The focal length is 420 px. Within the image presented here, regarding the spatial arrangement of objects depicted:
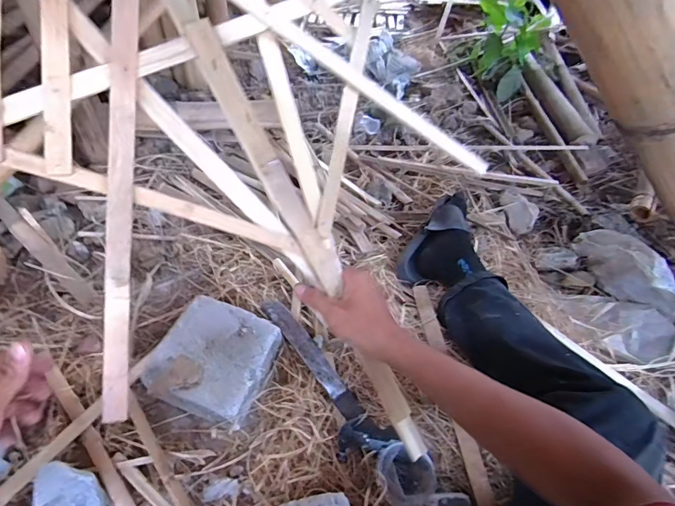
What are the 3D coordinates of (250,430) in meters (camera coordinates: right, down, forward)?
(-0.166, 0.335, 0.784)

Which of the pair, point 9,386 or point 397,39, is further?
point 397,39

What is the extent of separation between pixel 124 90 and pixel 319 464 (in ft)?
2.098

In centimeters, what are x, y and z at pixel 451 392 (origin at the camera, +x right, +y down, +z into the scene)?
(12.1, 14.9, 45.2)

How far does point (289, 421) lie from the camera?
76.6 centimetres

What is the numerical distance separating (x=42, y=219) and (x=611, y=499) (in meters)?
1.214

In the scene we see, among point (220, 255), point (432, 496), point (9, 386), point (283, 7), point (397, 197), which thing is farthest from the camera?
point (397, 197)

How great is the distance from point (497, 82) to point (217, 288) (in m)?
1.377

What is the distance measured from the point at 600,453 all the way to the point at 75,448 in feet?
2.583

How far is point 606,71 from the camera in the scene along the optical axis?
12.42 inches

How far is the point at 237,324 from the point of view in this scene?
81.9 cm

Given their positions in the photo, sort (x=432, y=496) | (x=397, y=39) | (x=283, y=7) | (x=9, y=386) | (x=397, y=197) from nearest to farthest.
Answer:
(x=9, y=386), (x=283, y=7), (x=432, y=496), (x=397, y=197), (x=397, y=39)

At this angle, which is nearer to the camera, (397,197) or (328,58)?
(328,58)

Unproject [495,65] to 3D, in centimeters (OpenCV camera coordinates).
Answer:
(61.7, -73.5, 167.1)

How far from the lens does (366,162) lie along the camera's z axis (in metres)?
1.266

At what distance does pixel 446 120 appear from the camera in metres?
1.528

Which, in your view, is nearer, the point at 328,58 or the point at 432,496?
the point at 328,58

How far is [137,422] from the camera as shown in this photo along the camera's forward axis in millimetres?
731

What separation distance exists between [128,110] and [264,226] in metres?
0.177

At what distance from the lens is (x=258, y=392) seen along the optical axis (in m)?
0.789

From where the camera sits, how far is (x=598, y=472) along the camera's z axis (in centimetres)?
38.7

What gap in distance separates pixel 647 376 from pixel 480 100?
44.56 inches

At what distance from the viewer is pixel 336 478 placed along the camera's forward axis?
0.715 meters
